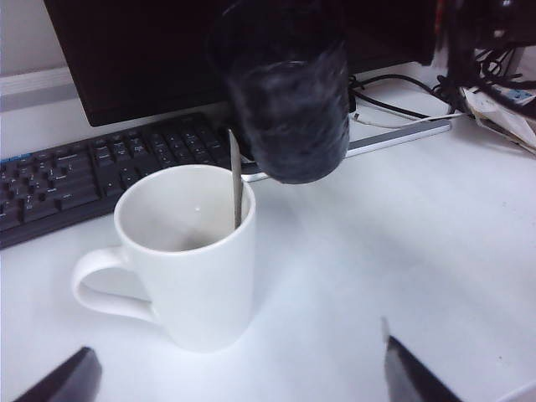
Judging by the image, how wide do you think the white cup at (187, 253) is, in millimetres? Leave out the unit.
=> 98
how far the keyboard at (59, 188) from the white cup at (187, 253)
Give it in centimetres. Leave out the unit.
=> 26.6
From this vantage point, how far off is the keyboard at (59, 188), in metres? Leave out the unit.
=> 0.400
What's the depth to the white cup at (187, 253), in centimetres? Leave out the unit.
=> 20.6
